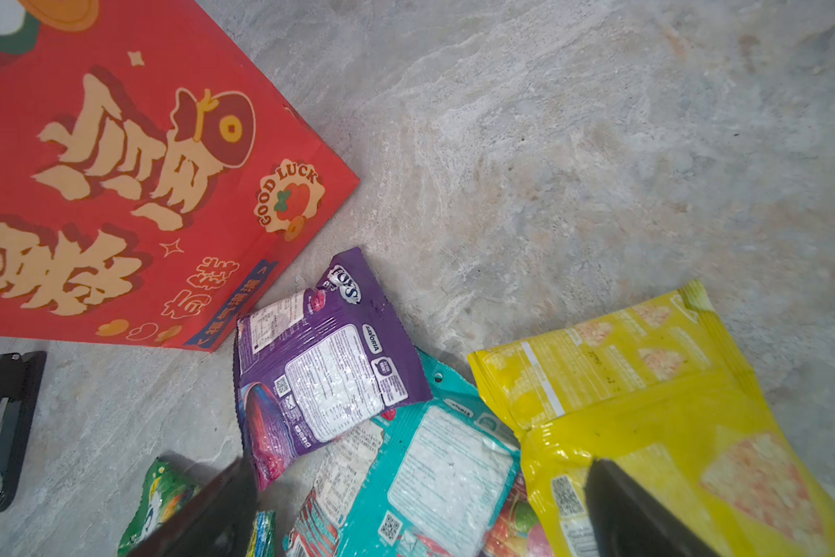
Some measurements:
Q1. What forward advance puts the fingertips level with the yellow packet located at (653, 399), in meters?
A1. 0.060

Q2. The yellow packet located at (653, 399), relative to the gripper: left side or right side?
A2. right

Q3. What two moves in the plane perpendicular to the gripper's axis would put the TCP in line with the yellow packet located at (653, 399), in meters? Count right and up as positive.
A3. 0.110, -0.033

